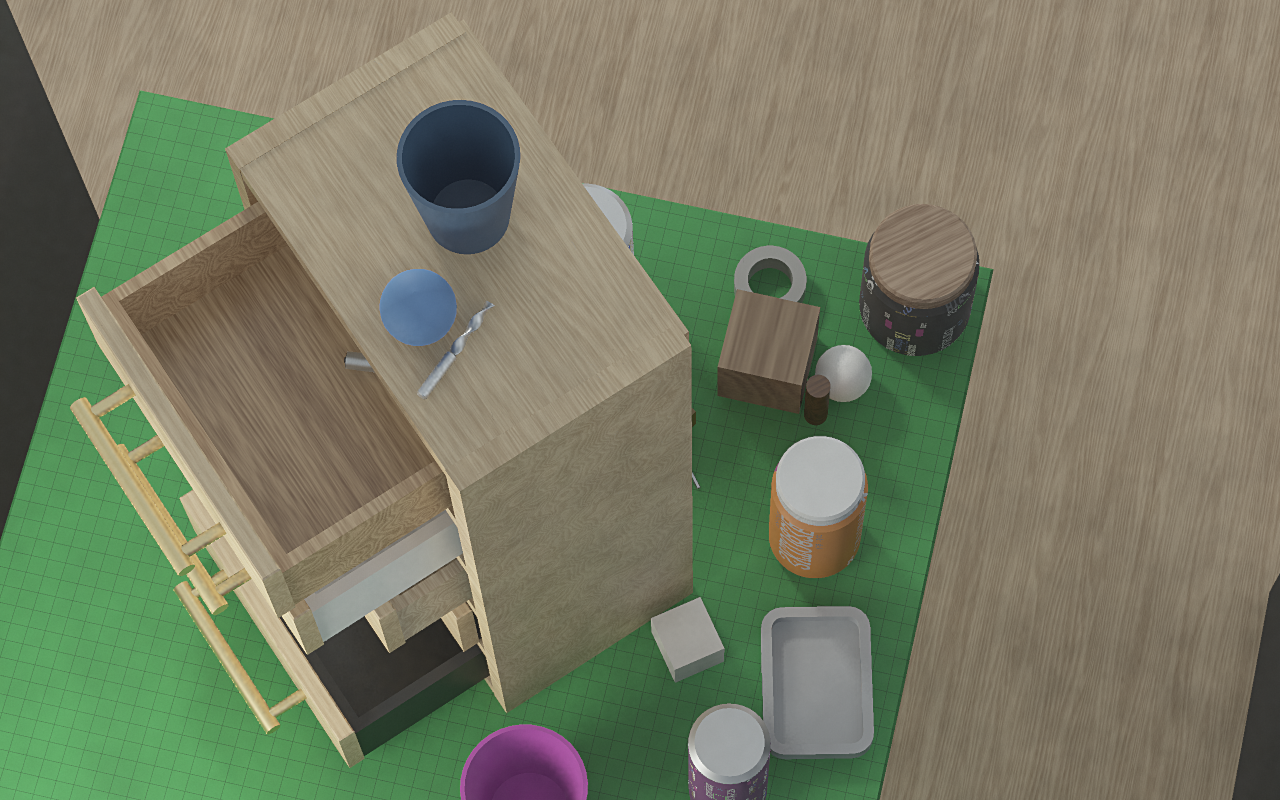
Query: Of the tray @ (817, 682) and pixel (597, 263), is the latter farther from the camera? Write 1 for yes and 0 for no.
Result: 0
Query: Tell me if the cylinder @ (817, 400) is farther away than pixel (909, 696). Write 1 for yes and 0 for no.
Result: 0
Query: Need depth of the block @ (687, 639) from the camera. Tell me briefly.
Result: Close to 2.33 m.
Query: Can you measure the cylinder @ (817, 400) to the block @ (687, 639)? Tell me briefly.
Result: About 0.19 m, straight-line.
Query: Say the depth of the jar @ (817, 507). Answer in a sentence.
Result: It's roughly 2.26 m from the lens.
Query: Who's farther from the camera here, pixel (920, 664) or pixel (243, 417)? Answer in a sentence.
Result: It's pixel (920, 664).
